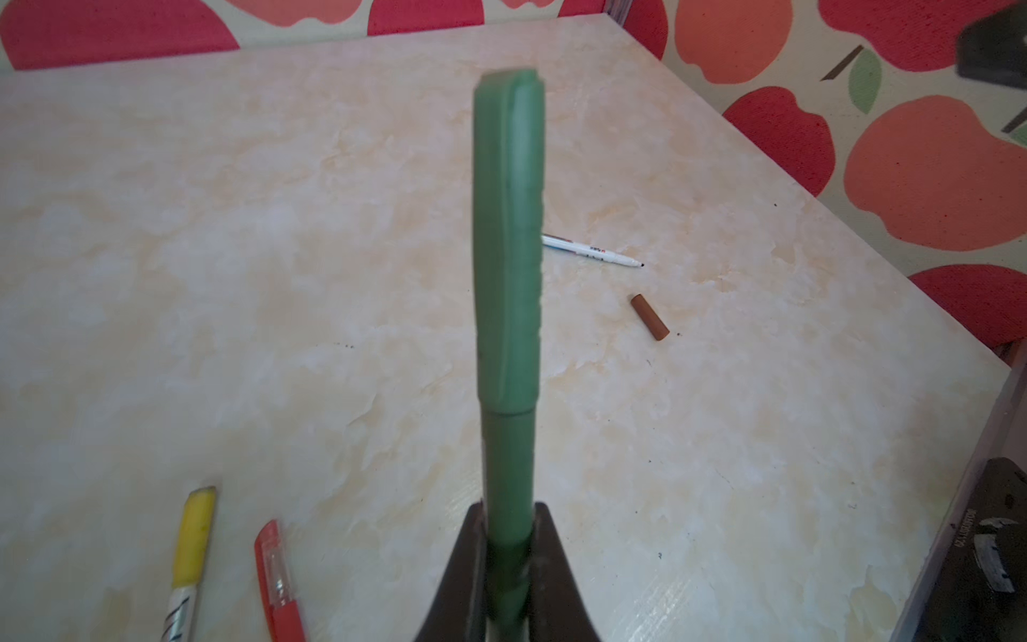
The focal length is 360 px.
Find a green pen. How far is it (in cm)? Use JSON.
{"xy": [511, 92], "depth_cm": 5.5}
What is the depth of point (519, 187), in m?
0.057
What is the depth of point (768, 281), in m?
0.381
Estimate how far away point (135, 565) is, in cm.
18.3
